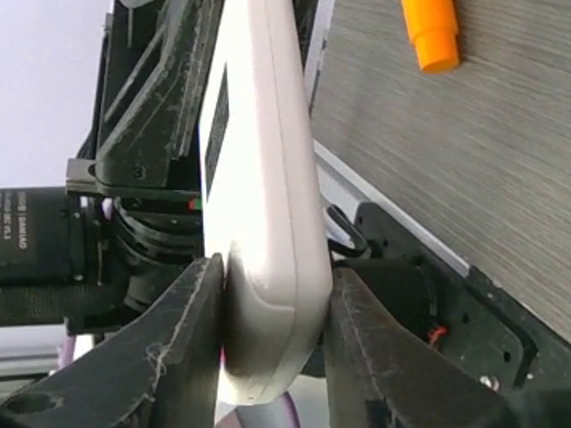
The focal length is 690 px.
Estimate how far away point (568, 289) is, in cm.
36.3
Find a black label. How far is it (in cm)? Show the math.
Position in the image: (7, 241)
Edges: (9, 190), (9, 264)
Size in pixels = 264 - 190 = 74 px
Physical size ≈ 3.2 cm
Distance = focal length * physical size / size in pixels = 690 * 3.2 / 74 = 29.8 cm
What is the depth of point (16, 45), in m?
0.600
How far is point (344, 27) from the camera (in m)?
0.590
